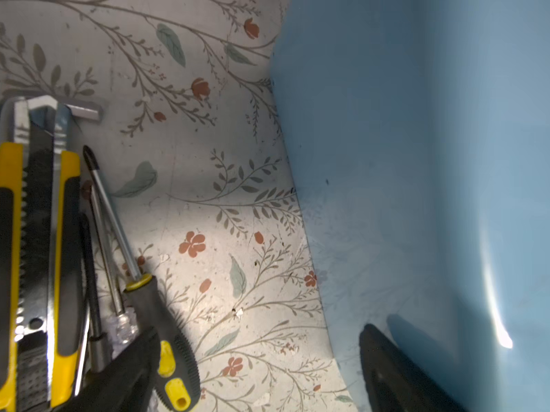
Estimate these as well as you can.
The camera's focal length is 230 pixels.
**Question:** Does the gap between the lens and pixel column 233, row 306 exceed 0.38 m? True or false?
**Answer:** false

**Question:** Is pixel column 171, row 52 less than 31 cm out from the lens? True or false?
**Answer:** true

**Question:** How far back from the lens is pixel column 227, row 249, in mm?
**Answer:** 163 mm

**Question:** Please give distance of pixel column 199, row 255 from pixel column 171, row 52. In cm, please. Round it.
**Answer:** 12 cm

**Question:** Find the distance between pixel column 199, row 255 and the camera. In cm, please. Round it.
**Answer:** 15 cm

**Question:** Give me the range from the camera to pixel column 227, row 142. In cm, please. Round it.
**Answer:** 16 cm

